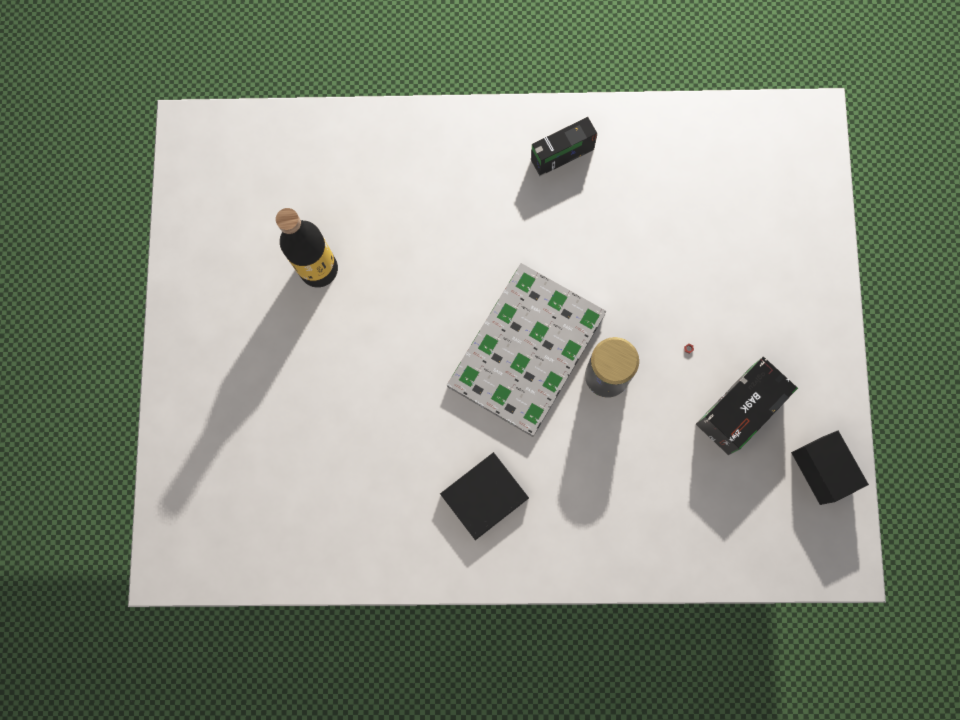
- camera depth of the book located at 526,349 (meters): 1.52
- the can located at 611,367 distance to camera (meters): 1.41
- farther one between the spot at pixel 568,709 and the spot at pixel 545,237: spot at pixel 568,709
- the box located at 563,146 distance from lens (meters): 1.54
